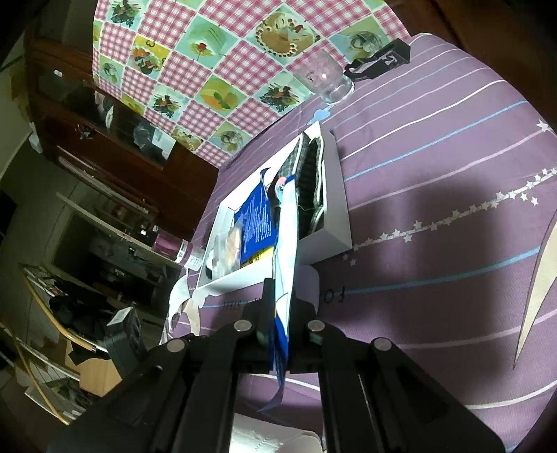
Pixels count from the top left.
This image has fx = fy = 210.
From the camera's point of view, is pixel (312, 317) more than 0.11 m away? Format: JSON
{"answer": false}

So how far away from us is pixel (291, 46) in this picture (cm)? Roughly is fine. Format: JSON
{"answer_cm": 33}

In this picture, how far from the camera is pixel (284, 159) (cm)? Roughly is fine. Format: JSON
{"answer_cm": 33}

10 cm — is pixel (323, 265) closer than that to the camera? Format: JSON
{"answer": false}

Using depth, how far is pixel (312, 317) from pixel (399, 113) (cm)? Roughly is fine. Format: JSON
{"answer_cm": 25}

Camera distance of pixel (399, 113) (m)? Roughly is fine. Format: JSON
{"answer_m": 0.20}

